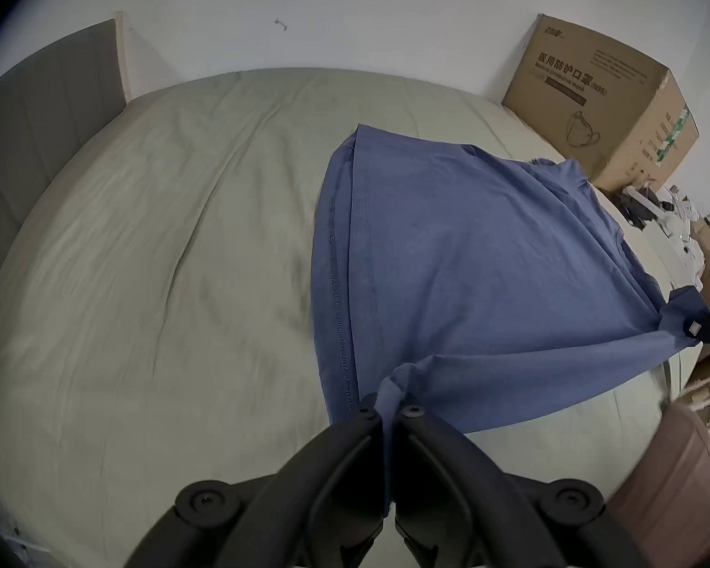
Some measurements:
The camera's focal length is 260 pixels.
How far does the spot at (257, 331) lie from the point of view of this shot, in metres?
0.191 metres
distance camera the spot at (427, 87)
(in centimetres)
69.3 centimetres
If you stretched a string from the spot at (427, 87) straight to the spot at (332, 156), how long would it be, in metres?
0.662 metres
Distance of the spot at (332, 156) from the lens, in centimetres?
33.0 centimetres
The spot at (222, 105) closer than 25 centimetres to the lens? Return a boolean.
false
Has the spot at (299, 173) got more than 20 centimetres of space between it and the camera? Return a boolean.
true
